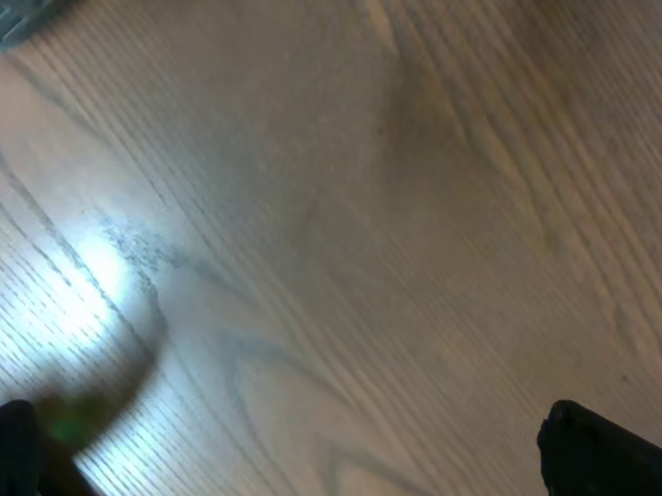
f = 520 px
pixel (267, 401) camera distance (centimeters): 37
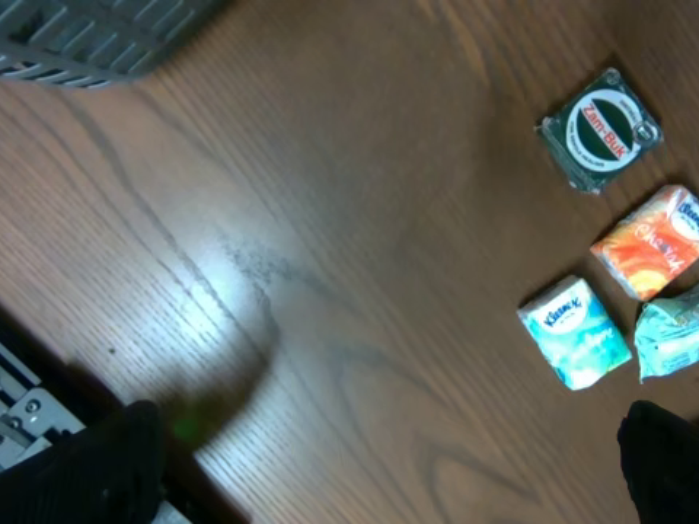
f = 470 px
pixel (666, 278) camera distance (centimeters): 32
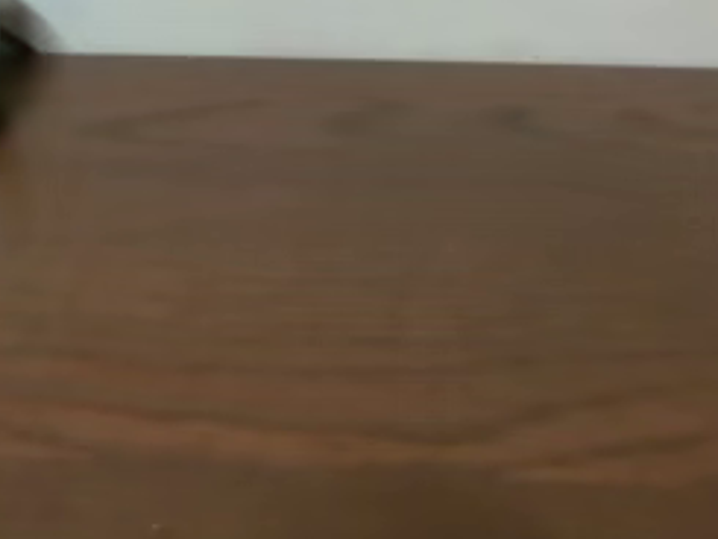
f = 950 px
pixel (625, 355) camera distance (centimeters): 37
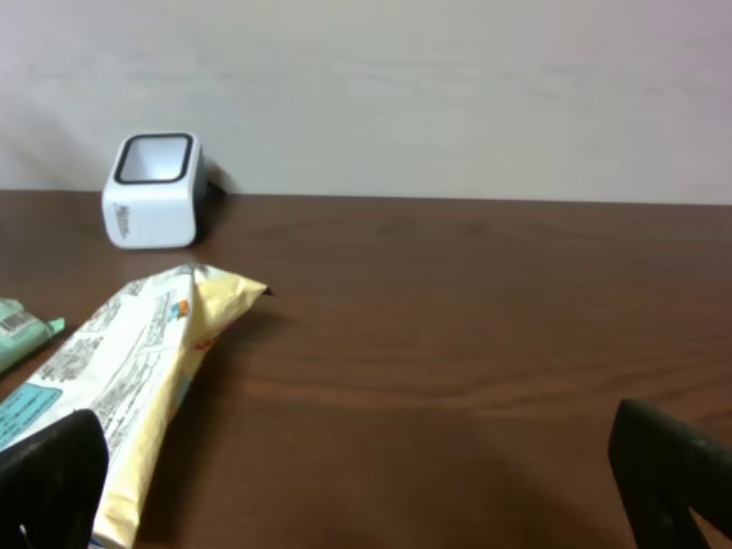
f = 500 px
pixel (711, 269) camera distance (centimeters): 46
